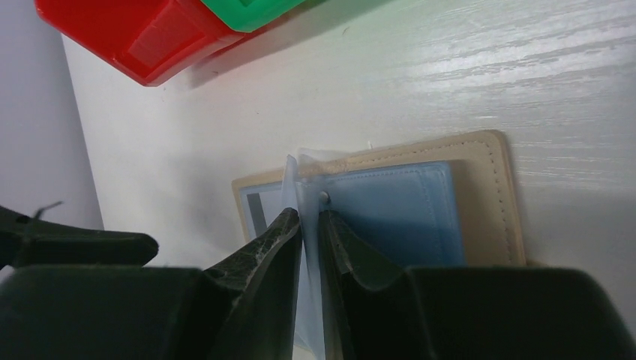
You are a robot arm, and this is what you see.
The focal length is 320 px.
### How far are the fingers' ends from the beige card holder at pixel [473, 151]? Report lengths in cm. Answer in JSON.
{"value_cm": 7.5}

